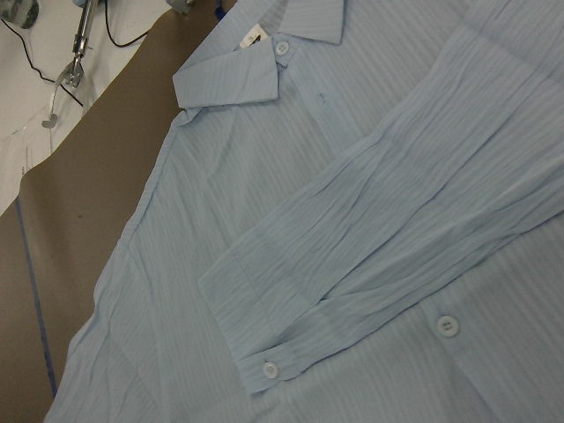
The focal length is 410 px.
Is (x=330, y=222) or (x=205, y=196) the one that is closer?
(x=330, y=222)

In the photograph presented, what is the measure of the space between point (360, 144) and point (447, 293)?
12.1cm

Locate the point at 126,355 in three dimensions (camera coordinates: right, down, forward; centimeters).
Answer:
(-15.8, 14.7, 41.1)

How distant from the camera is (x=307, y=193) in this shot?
1.058ft

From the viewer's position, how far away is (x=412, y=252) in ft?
0.888

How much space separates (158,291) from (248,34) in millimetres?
260

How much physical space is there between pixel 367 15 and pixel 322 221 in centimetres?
16.4

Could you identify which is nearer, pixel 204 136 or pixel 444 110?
pixel 444 110

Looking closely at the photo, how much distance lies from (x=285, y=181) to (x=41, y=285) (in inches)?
14.72

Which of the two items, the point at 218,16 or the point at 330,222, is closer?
the point at 330,222

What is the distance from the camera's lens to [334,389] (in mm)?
287

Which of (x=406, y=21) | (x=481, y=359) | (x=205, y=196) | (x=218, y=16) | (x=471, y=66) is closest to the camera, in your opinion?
(x=481, y=359)

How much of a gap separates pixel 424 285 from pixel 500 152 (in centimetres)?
9.5

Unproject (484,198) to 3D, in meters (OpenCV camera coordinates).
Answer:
(0.124, -0.007, 0.252)

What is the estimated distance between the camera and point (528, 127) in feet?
0.803

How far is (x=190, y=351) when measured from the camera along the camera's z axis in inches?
14.41

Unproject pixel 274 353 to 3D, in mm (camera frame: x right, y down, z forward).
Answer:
(-7, 112, 317)

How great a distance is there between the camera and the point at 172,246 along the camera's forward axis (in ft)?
1.308

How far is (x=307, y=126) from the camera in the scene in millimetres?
332

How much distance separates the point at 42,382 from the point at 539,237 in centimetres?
53.5

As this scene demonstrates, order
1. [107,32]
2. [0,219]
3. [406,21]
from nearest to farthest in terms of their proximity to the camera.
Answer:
[406,21]
[0,219]
[107,32]

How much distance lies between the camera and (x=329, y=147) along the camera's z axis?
1.046 ft

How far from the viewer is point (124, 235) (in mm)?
439
